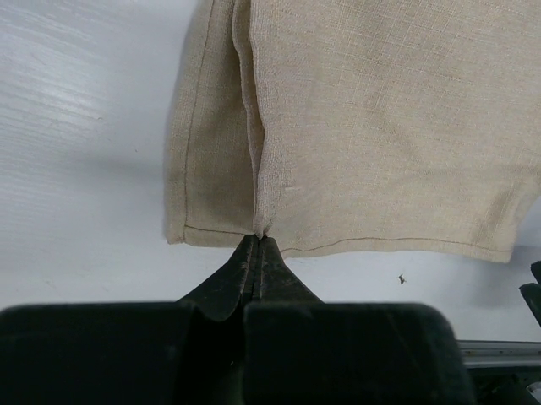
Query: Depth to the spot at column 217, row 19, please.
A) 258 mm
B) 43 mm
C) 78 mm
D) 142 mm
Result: D) 142 mm
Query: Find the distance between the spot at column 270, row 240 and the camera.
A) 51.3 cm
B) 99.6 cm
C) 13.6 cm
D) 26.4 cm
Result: C) 13.6 cm
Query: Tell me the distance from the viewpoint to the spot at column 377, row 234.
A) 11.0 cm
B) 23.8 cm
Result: B) 23.8 cm
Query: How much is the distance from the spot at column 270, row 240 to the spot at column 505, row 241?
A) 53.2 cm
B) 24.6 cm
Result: B) 24.6 cm
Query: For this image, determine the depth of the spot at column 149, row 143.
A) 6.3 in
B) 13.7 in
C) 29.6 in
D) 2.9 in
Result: A) 6.3 in
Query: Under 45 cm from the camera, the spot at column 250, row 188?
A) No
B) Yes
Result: B) Yes
